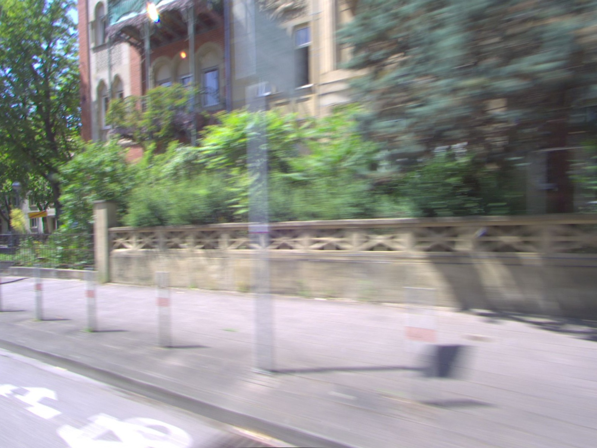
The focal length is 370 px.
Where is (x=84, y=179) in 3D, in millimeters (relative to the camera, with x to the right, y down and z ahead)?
(-6086, -1216, 10127)

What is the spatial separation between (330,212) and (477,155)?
3.35 m

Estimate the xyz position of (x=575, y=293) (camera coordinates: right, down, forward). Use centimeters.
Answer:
(379, 92, 522)

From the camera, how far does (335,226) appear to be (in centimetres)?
665

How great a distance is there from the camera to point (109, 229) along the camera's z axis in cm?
913

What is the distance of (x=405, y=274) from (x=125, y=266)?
21.9ft

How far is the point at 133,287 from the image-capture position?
27.5 feet

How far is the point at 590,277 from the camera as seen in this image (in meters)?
5.14

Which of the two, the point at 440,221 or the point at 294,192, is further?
the point at 294,192

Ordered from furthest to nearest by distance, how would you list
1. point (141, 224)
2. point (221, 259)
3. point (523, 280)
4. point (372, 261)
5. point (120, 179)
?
point (120, 179) → point (141, 224) → point (221, 259) → point (372, 261) → point (523, 280)

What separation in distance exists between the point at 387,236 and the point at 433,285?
1031 millimetres

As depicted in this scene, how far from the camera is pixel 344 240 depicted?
663 cm

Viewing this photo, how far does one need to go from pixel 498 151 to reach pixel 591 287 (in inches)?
141

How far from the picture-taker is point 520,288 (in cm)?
549

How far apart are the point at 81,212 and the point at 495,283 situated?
33.8 feet

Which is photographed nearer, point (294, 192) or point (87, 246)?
point (294, 192)

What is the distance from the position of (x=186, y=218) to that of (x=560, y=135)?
7.12 meters

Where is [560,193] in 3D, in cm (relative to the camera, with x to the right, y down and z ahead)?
(417, -45, 608)

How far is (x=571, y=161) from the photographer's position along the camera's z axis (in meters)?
6.01

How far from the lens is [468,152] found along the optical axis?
8.15 m

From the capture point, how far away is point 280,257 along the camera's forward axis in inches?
280

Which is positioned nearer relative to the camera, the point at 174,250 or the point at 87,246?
the point at 174,250

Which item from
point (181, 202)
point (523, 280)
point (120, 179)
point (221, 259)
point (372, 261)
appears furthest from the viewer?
point (120, 179)
